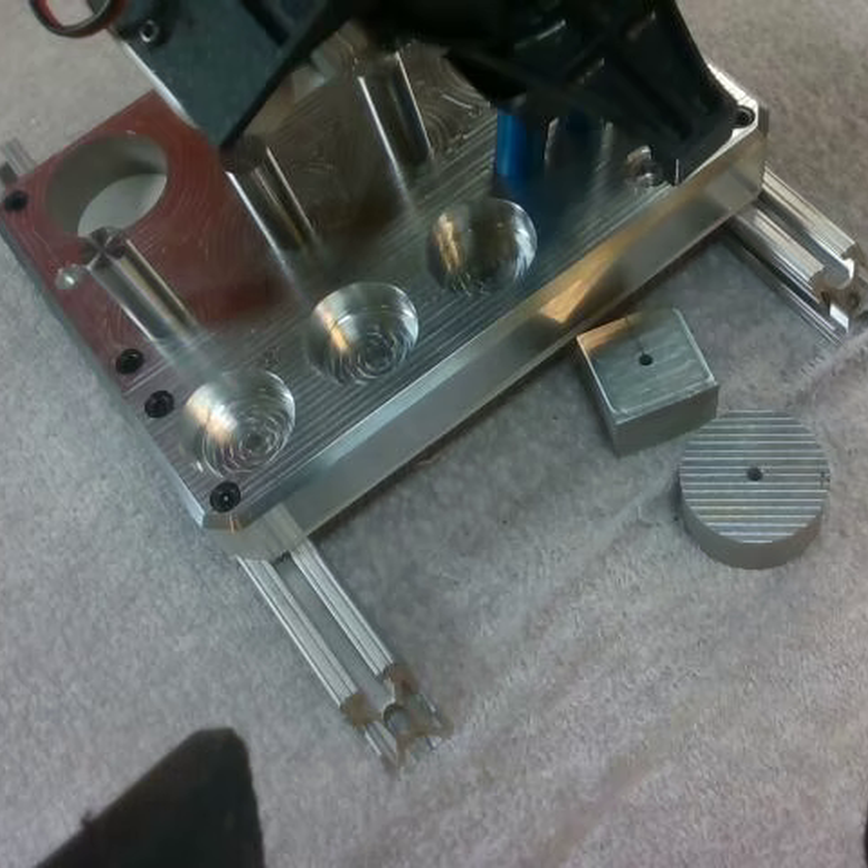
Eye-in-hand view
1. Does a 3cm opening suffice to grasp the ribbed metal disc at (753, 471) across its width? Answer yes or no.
No
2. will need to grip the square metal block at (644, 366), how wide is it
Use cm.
4
